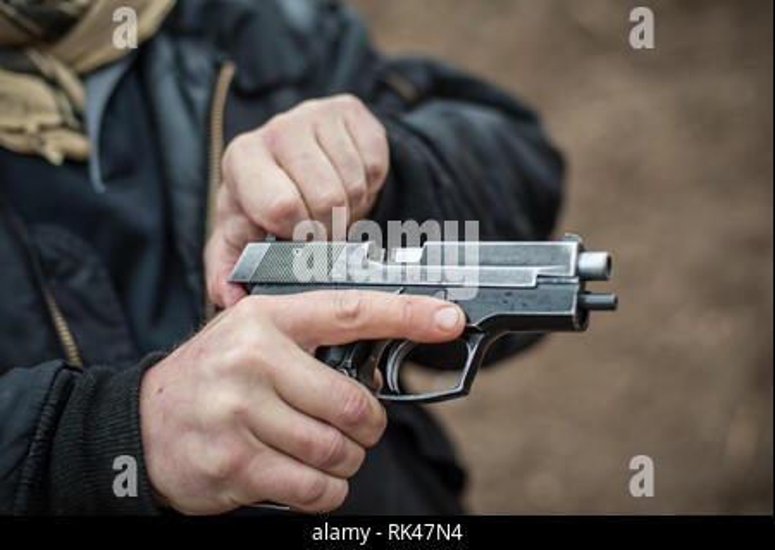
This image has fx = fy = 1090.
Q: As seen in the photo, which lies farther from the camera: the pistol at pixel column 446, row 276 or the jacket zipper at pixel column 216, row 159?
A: The jacket zipper
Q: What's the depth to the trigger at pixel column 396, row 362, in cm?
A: 55.4 centimetres
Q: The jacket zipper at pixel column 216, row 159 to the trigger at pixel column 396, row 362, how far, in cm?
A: 20.2 centimetres
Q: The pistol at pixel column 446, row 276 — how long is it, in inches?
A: 7.4 inches
